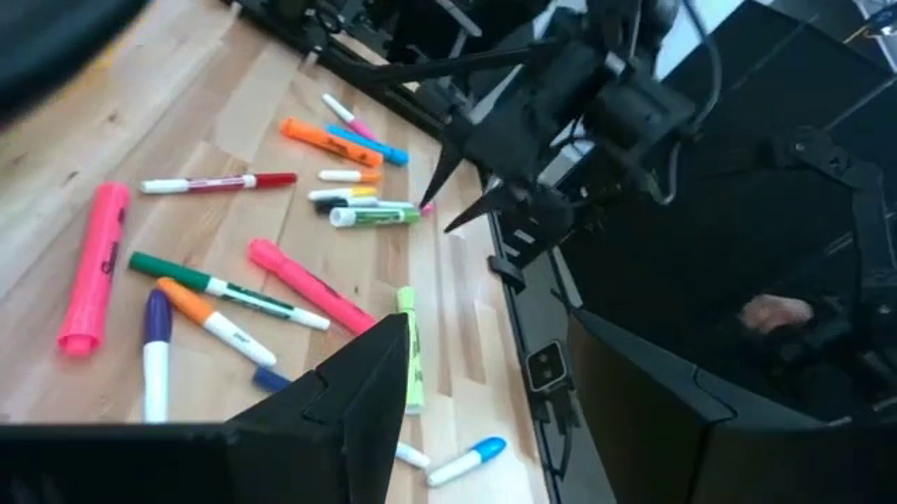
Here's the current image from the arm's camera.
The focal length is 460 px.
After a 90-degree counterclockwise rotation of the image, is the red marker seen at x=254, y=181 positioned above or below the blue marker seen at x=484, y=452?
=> Below.
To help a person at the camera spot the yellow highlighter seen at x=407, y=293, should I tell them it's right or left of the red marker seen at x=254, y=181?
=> Right.
